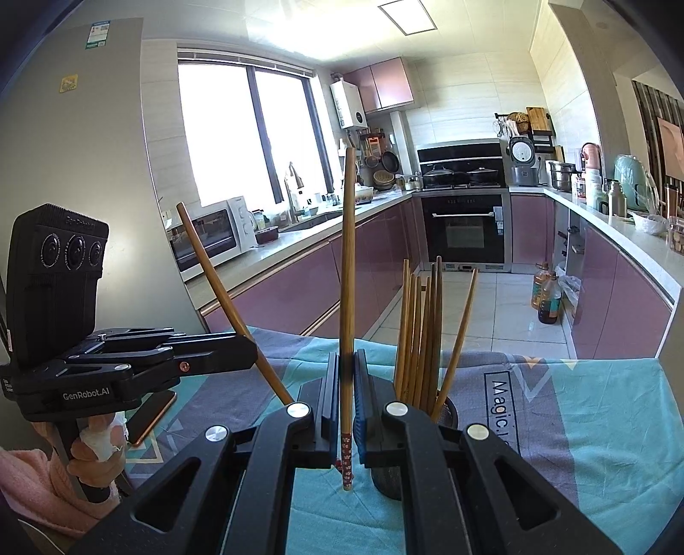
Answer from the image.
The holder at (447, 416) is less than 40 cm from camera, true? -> Yes
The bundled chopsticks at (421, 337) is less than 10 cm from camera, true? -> No
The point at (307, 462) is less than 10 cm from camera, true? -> Yes
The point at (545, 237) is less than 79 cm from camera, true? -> No
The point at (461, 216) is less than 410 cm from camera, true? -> Yes
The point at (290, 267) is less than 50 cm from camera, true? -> No
